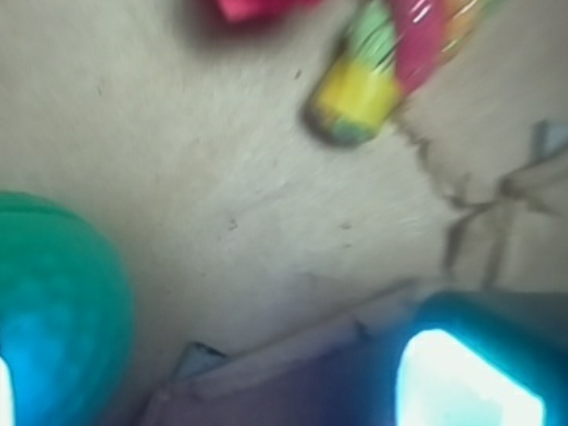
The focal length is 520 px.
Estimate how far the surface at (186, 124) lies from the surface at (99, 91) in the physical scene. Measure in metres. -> 0.018m.
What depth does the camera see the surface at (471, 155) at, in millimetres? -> 106mm.
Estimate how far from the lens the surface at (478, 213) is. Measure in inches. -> 4.2in.
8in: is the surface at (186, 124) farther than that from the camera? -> Nope.
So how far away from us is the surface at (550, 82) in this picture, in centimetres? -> 10.9cm.
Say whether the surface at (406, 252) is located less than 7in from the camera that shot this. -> Yep.
